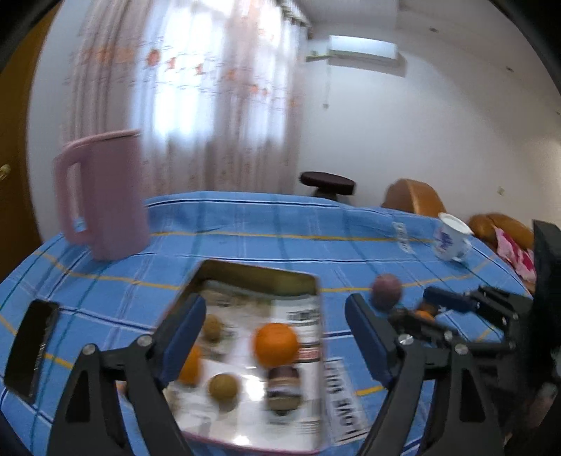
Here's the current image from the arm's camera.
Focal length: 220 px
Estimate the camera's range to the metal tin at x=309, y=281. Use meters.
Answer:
It's about 0.256 meters away.
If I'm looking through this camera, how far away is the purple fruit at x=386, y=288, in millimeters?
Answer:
About 252 millimeters.
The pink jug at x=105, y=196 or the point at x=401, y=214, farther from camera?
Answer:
Probably the point at x=401, y=214.
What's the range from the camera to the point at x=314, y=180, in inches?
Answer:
I'd say 81.3 inches.
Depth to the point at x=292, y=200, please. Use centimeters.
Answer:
Depth: 46.8 centimeters.
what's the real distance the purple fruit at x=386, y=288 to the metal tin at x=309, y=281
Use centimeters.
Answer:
10.8 centimeters or so.
